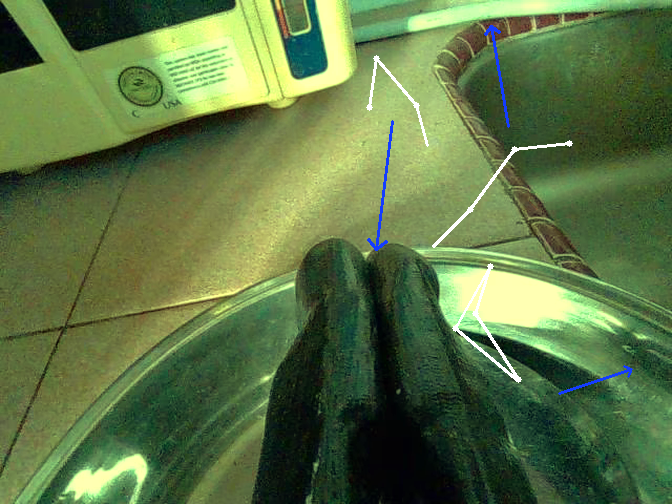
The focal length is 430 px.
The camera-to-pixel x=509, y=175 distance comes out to seven inches.
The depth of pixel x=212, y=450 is five inches.
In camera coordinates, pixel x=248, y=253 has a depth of seven inches.
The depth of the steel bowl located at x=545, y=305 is five inches.
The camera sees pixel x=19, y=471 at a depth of five inches.
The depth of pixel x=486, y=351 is five inches.
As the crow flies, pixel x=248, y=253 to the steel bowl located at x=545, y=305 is four inches.
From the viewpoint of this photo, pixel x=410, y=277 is three inches away.
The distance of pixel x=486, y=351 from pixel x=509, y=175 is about three inches.
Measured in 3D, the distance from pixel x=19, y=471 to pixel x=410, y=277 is five inches.
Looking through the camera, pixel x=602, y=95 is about twelve inches away.
